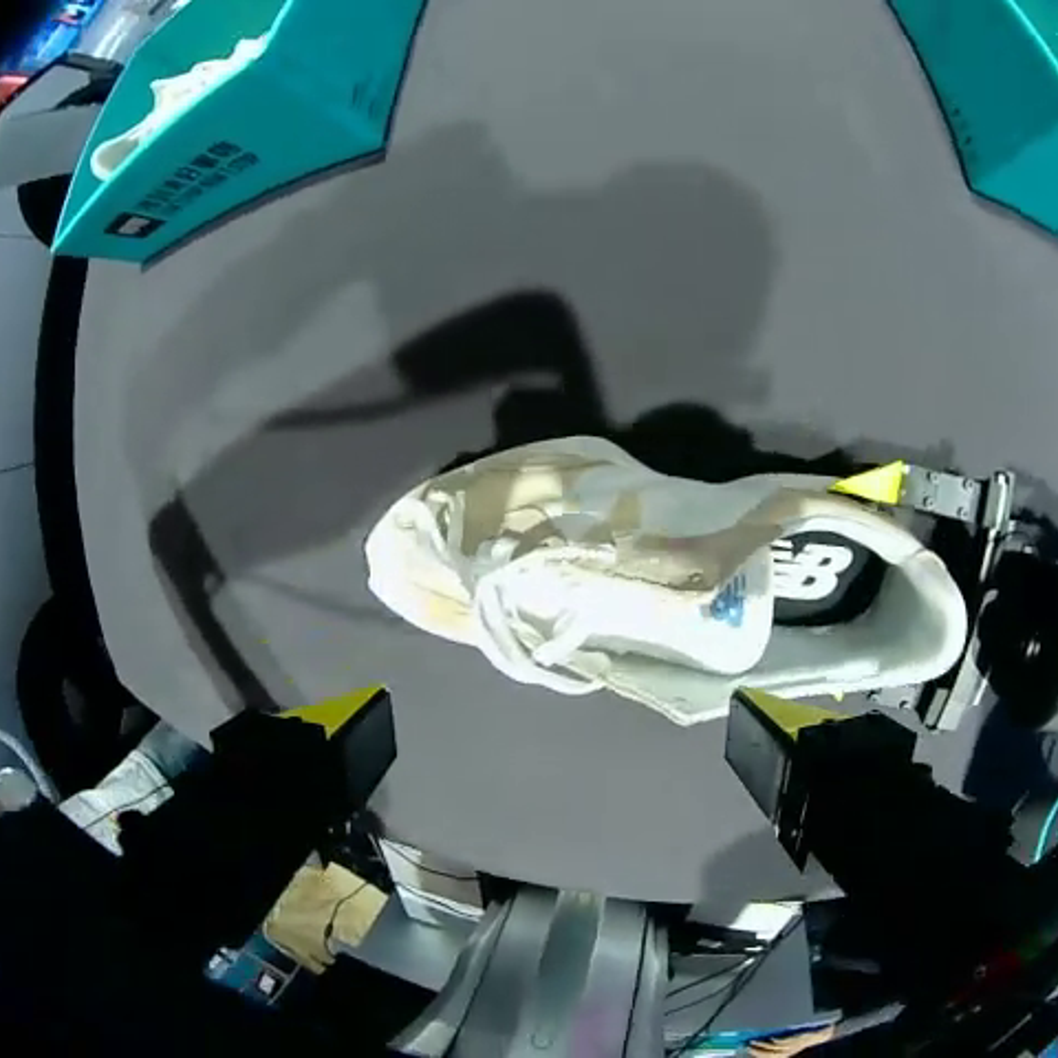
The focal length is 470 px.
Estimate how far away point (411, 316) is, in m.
0.25
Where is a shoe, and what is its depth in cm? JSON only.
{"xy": [594, 571], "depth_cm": 17.0}
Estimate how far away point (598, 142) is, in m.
0.21
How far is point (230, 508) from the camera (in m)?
0.31
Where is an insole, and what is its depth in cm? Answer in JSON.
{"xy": [829, 574], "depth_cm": 19.9}
